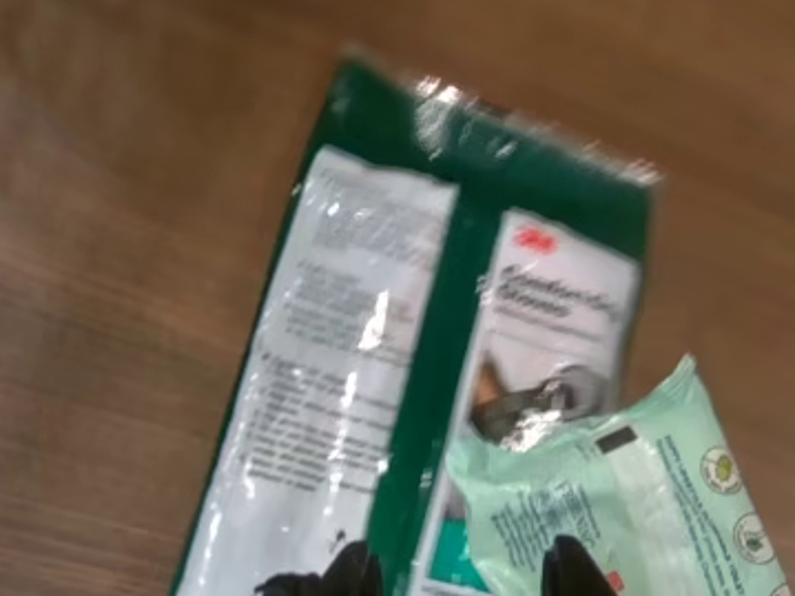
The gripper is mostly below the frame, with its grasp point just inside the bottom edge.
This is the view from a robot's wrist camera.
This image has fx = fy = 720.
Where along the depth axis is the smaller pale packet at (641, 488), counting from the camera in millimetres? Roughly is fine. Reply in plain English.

The estimated depth of the smaller pale packet at (641, 488) from the camera is 182 mm.

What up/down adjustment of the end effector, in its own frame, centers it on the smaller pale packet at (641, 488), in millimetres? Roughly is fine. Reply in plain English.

The up/down offset of the smaller pale packet at (641, 488) from the tool axis, in the gripper frame, is 45 mm down.

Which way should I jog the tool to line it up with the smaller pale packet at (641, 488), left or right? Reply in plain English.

Compared with the jaws, the smaller pale packet at (641, 488) is off to the right.

